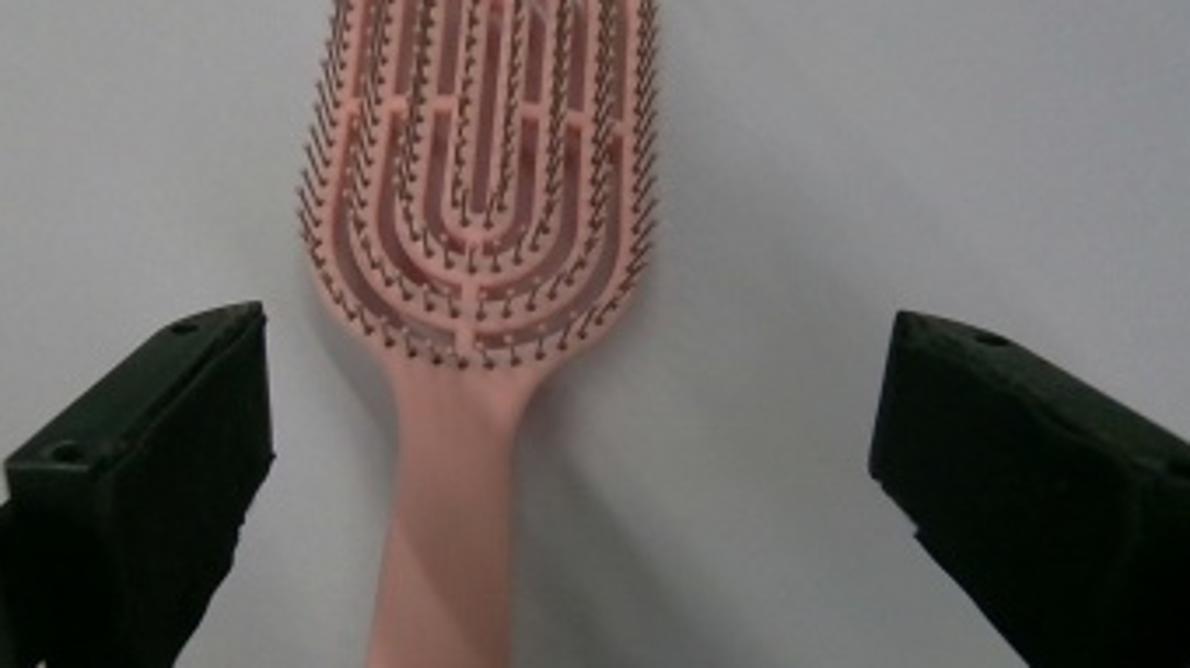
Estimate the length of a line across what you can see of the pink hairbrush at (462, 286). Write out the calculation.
Physical size ~ 6.2 cm
Endpoints: (320, 286), (631, 286)
Size in pixels = 631 - 320 = 311 px
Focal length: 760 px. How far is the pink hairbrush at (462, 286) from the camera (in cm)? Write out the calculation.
Distance = focal length * physical size / size in pixels = 760 * 6.2 / 311 = 15.2 cm
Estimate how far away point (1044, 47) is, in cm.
18.6
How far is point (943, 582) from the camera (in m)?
0.15
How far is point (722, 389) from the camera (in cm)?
16.0
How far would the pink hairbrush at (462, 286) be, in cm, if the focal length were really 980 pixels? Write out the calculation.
Distance = focal length * physical size / size in pixels = 980 * 6.2 / 311 = 19.5 cm
